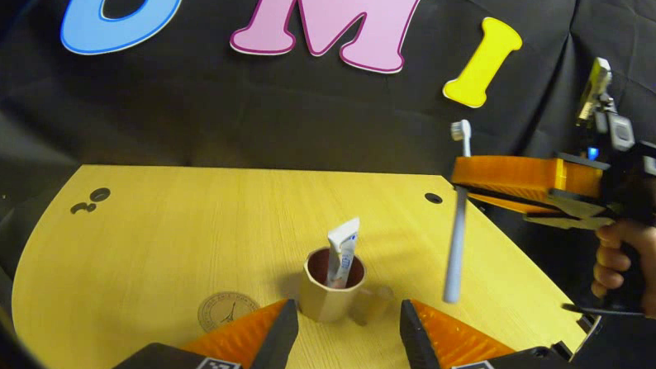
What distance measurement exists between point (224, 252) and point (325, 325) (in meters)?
0.20

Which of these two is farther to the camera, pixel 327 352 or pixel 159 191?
pixel 159 191

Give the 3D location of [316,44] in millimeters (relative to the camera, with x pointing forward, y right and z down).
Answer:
(407, -27, -279)

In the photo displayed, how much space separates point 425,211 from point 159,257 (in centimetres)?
54.9

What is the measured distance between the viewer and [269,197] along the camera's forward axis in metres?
0.53

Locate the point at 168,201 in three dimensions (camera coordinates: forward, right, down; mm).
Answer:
(445, -309, 35)

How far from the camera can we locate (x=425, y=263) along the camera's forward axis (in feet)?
1.37

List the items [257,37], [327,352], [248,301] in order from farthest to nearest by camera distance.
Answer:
[257,37], [248,301], [327,352]

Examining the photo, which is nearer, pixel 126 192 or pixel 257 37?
pixel 257 37

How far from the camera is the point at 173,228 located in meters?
0.39

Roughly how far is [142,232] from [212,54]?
1.171 ft

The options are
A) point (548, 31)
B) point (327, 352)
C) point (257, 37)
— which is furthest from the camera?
point (548, 31)

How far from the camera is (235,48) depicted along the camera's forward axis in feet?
1.23

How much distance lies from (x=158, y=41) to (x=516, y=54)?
79.2cm

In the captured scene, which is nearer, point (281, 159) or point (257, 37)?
point (257, 37)

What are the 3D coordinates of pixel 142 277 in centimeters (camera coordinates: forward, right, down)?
(28.7, -26.9, 14.8)

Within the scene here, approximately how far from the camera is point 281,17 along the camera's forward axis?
13.97 inches

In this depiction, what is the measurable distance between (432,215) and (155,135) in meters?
0.64

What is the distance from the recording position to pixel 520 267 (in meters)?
0.40

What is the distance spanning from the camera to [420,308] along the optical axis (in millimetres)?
123

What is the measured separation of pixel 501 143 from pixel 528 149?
5.05 inches

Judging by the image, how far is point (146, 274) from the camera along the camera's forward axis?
29.4cm

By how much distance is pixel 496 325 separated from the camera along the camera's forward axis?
29.0cm
